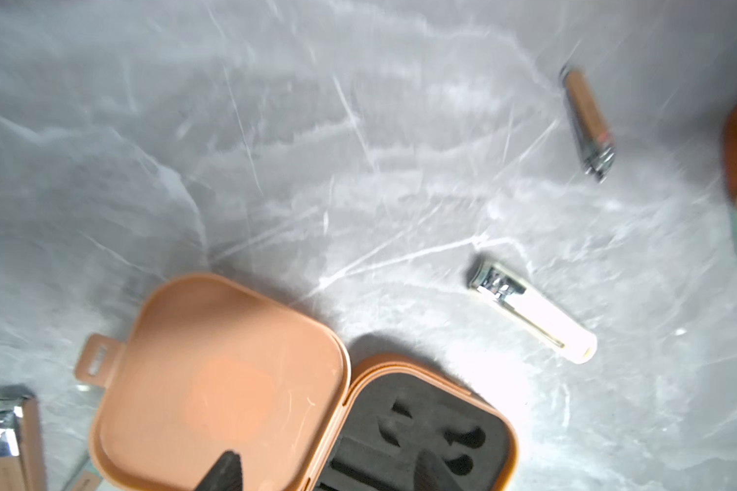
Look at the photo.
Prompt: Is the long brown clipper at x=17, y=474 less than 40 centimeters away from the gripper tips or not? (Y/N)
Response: Y.

